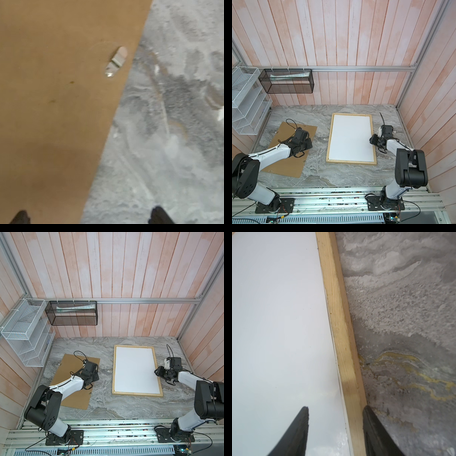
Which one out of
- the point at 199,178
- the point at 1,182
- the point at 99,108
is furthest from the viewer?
the point at 199,178

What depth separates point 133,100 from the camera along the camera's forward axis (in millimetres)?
159

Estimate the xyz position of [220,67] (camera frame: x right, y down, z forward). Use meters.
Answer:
(0.085, -0.034, 0.185)

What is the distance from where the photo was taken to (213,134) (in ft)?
0.59

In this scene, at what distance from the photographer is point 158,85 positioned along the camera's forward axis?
6.54 inches

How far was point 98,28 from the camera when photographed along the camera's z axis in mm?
152

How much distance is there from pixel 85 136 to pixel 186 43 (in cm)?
10.3

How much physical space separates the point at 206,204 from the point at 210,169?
0.02m

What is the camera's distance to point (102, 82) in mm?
151

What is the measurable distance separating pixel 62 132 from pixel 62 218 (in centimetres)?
4.9

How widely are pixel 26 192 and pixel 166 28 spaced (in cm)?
14.4

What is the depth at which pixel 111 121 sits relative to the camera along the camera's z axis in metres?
0.15

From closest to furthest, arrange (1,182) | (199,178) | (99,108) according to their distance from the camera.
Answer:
(1,182) < (99,108) < (199,178)

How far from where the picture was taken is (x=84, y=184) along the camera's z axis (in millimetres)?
146

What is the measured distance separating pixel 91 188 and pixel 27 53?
9.0 centimetres

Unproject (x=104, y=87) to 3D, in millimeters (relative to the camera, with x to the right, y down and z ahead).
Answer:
(-6, -16, 151)

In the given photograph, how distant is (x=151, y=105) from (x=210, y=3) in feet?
0.32

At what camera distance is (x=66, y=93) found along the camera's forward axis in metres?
0.14

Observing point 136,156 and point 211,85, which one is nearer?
point 136,156

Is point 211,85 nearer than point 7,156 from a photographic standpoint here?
No

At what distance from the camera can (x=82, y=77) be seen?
0.482 feet

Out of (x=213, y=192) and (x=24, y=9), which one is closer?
(x=24, y=9)

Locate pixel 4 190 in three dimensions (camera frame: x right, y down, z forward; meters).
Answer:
(-0.064, 0.043, 0.130)
